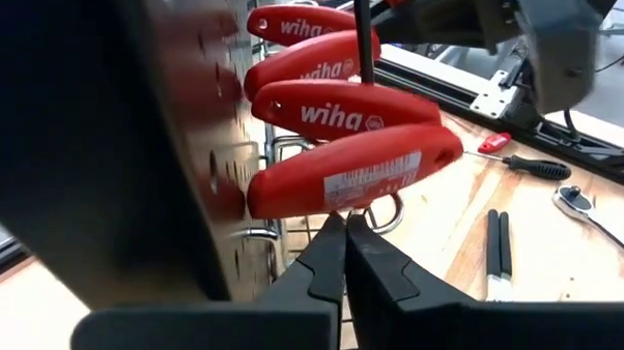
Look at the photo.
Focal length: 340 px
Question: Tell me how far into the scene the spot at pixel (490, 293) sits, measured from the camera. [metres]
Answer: I'd say 0.365 m.

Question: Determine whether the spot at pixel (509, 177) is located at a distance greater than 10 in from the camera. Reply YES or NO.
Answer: YES

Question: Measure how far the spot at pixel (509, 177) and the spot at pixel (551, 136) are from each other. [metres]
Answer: Around 0.136 m.

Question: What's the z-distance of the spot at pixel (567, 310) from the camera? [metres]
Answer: The depth is 0.035 m.

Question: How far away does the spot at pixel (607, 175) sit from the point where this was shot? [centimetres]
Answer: About 50.8 cm from the camera.

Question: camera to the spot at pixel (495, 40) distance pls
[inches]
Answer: The depth is 7.2 in.

